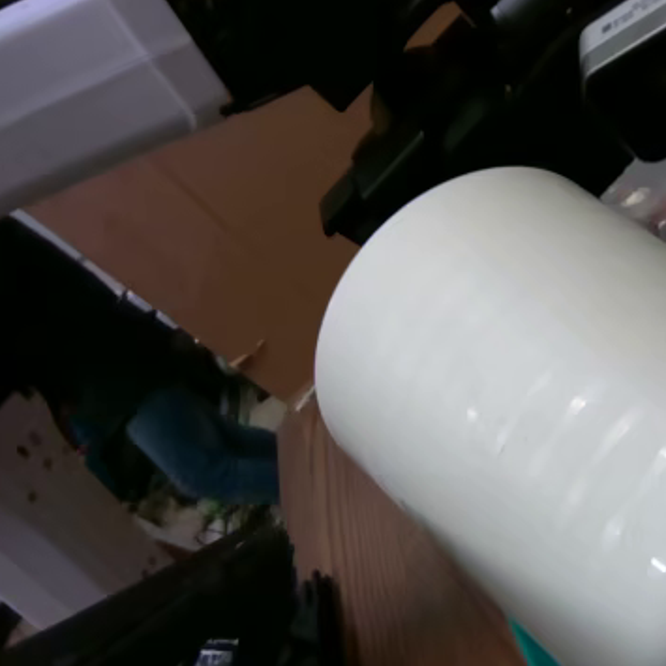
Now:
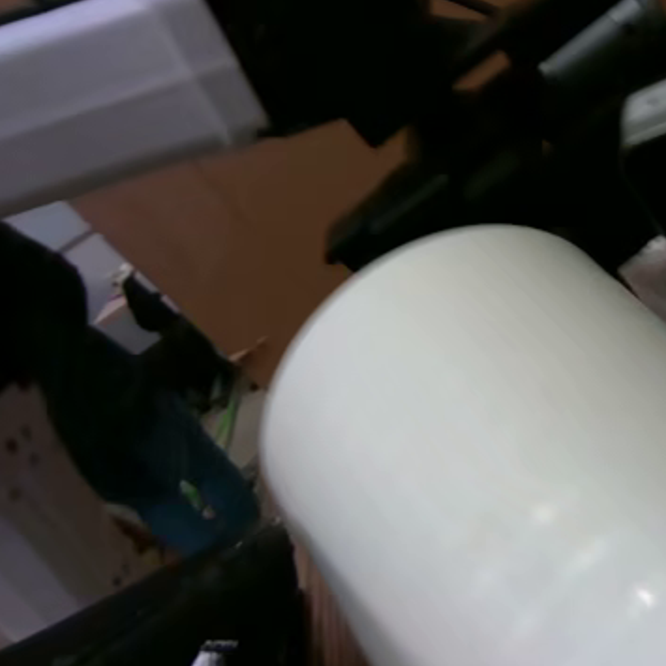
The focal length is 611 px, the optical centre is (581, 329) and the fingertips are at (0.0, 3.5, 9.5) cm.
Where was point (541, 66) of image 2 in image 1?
[493, 10]
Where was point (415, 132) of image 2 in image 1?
[379, 97]
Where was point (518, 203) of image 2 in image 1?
[497, 149]
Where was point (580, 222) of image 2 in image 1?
[558, 159]
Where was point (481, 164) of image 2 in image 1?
[452, 115]
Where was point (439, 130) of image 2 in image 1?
[402, 90]
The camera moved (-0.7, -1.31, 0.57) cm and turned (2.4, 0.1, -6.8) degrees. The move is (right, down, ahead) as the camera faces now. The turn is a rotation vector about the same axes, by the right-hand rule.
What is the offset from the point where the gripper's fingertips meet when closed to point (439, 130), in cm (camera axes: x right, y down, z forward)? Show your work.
Same point in image 1: (402, 90)
Lens distortion: small
Corrected for the turn = (402, 90) rotated by (-2.4, -0.1, 6.8) degrees = (431, 100)
Parallax in y = 100 - 130 = -30 px
Pixels from centre = 100 - 329 = -229 px
Depth = (focal length · move down - pixels from centre · move ahead) / parallax = (611 · (-1.31) - (-229) · 0.57) / (-30) = (-800.41 - (-130.53)) / (-30) = -669.88 / (-30) = 22.3 cm
Right of the camera = (x - centre x) · depth / focal length = (439 - 581) · 22.3 / 611 = -5.2 cm
Down from the camera = (y - centre y) · depth / focal length = (130 - 329) · 22.3 / 611 = -7.3 cm
Offset = (right, down, depth) - fingertips = (-5.2, -7.3, 22.3) - (0.0, 3.5, 9.5) = (-5.2, -10.8, 12.8) cm
Between the fingers? no
